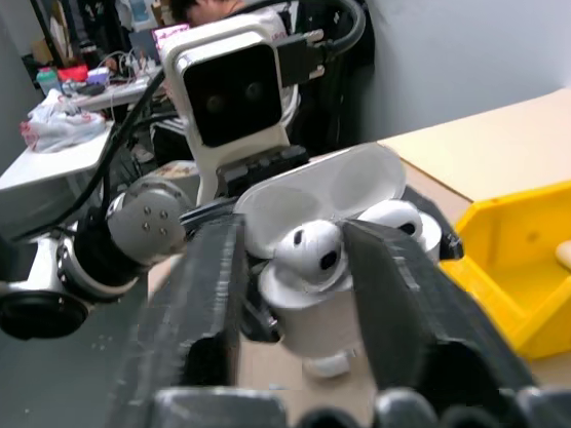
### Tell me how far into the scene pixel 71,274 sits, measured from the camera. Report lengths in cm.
29.2 centimeters or so.

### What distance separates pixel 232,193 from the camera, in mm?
Looks like 176 millimeters.

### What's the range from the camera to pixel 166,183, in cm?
The depth is 25.9 centimeters.

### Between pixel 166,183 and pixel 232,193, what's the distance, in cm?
That's roughly 9.9 centimeters.

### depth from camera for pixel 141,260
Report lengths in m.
Around 0.289 meters.

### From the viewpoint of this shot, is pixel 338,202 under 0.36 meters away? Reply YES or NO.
YES

